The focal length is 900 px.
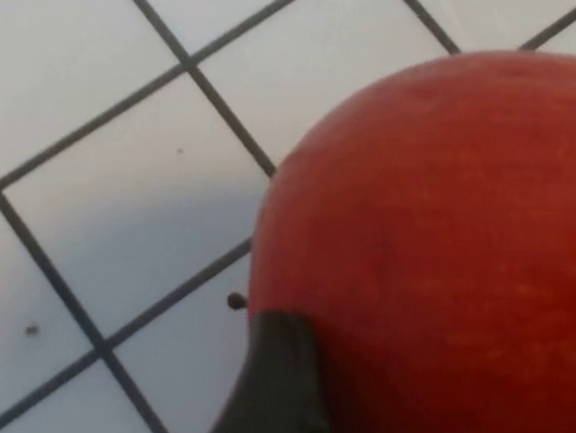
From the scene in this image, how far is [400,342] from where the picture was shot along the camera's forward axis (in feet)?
0.312

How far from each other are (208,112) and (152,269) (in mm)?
34

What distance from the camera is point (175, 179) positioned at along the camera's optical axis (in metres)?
0.178

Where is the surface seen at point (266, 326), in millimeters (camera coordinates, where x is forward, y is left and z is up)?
(107, 3, -13)

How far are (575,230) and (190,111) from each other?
105 millimetres

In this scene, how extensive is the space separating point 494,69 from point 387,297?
0.032m

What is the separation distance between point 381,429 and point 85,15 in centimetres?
12.0

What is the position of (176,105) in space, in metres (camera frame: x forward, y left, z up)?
(0.182, 0.023, 0.023)

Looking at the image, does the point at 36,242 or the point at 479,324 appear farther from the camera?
the point at 36,242

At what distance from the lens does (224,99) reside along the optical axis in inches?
7.23

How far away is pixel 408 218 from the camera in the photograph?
0.098 metres

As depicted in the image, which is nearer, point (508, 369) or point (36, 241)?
point (508, 369)

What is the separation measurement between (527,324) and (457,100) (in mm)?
28

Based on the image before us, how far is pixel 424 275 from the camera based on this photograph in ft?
0.312

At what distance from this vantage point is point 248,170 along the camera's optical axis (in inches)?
7.04

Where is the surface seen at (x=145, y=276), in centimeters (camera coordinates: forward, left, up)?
(17.5, 2.8, -1.2)

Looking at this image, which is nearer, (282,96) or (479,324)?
(479,324)

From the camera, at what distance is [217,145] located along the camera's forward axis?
0.180m

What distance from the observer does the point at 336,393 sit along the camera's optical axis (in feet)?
0.332

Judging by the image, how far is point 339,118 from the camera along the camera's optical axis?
116 millimetres

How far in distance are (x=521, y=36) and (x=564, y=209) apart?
0.105 metres
